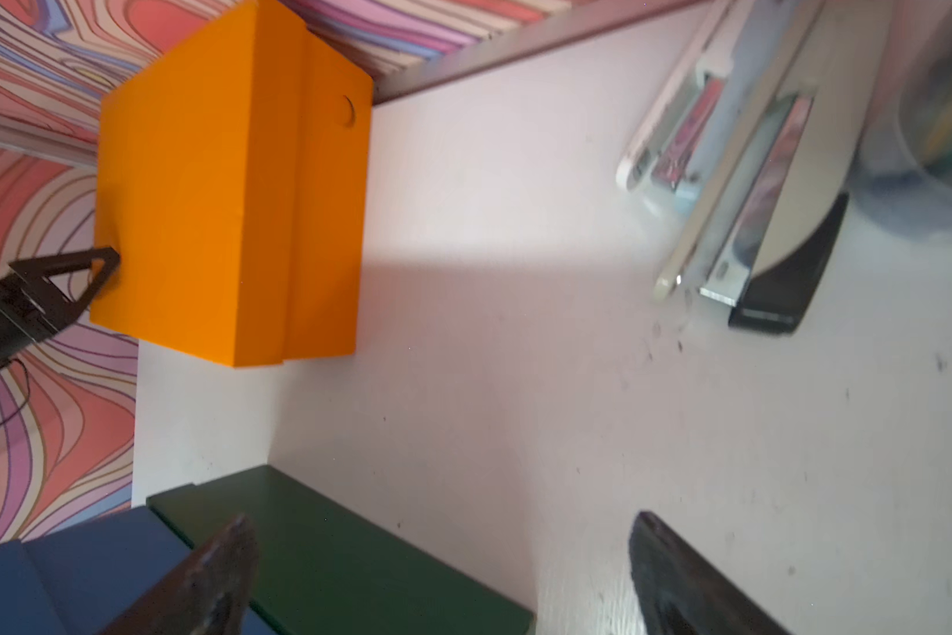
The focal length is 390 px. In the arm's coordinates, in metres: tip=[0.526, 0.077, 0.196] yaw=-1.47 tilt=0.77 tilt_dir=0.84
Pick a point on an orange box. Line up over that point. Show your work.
Orange box: at (237, 128)
Where the gripper would land: (606, 420)
Gap right in the image ≈ -0.230 m
Gap up in the image ≈ 0.190 m
Image right, in the arm's axes = (cos(yaw), sin(yaw)) = (cos(-1.47), sin(-1.47)) = (0.101, -0.995)
Image up, in the arm's axes = (-sin(yaw), cos(yaw)) = (0.995, 0.101)
Move = gap right × image right + gap up × image up = -0.230 × (0.101, -0.995) + 0.190 × (0.995, 0.101) = (0.166, 0.248) m
Goal = tip + move = (0.526, 0.077) + (0.166, 0.248) = (0.692, 0.325) m
Distance to move = √(0.166² + 0.248²) = 0.298 m
Already lined up (within 0.02 m)? 0.298 ≥ 0.02, so no
